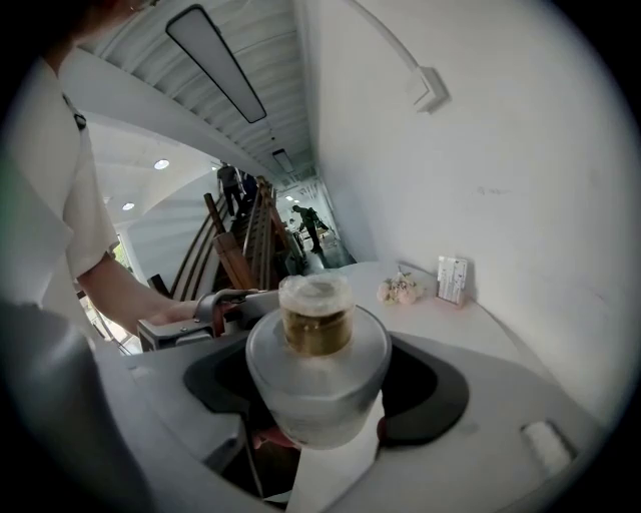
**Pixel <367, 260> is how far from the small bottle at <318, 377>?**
Roughly 175.4 centimeters in a straight line.

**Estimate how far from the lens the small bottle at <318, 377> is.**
Roughly 6.1 centimeters from the viewpoint.

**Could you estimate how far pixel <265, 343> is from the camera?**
I'd say 7.6 centimeters.

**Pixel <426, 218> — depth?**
Estimated at 46.1 centimeters.

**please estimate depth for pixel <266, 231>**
Around 236.4 centimeters.

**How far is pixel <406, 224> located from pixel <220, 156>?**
221.8 centimeters

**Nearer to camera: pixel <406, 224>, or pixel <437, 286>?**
Pixel <437, 286> is nearer.

